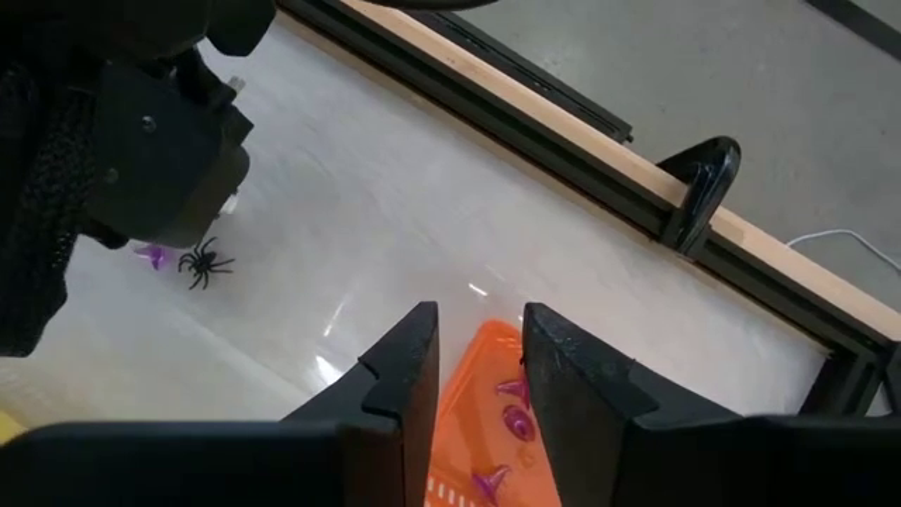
For the small black plastic spider versus the orange basket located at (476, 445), the item nearer the tool tip is the orange basket.
In this image, the depth of the black frame rail located at (862, 361) is roughly 27.8 cm.
Relative to the jaws, the side-to-side position of the black frame rail located at (862, 361) is 24.4 cm to the right.
In the camera picture, the jaws need to travel toward the black frame rail located at (862, 361) by going down.
